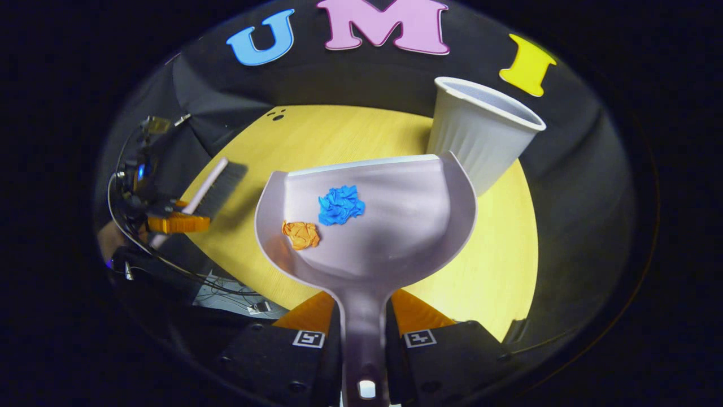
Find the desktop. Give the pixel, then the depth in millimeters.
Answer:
(508, 265), 262 millimeters

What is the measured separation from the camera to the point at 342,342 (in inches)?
2.74

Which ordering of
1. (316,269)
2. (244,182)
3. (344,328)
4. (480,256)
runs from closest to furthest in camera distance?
1. (344,328)
2. (316,269)
3. (480,256)
4. (244,182)

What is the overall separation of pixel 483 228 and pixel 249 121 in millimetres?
952

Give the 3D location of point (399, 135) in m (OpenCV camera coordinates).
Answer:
(0.107, -0.240, 0.487)

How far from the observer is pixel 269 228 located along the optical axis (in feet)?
0.532

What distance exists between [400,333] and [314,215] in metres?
0.148

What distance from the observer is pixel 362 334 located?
0.083 metres

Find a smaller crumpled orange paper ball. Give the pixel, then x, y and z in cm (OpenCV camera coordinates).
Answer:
[301, 234], at (-6.1, 3.0, 17.4)

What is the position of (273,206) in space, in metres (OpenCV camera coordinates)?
(-0.095, -0.002, 0.177)

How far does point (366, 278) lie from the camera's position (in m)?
0.145

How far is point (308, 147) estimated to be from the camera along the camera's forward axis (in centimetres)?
48.1

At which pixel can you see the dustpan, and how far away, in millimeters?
(395,225), 168 millimeters

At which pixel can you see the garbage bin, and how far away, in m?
(479, 133), 0.188 m

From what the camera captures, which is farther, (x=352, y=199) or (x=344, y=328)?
(x=352, y=199)

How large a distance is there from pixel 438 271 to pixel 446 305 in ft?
0.242

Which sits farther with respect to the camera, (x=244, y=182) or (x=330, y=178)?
(x=244, y=182)

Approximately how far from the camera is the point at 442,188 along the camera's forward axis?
17.2 cm

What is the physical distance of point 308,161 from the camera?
1.475ft

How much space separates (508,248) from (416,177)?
305 millimetres

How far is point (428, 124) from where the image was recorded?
1.708 feet

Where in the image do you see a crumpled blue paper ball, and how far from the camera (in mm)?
(341, 204), 179 mm
